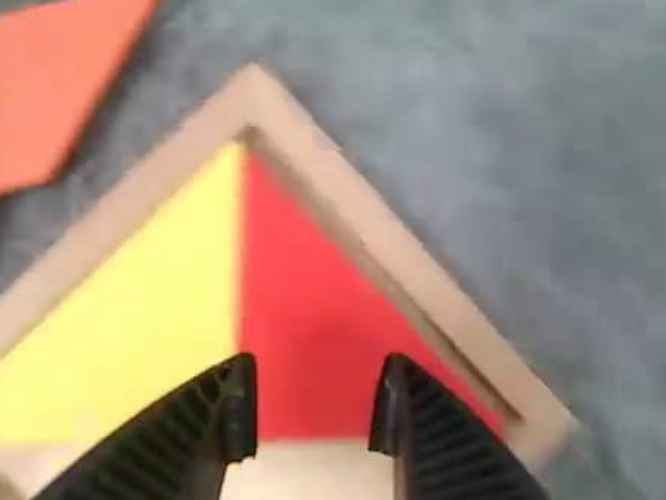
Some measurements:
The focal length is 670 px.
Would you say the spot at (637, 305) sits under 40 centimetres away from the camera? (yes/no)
yes
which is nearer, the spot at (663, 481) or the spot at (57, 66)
the spot at (57, 66)
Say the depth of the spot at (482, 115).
approx. 16.3 centimetres
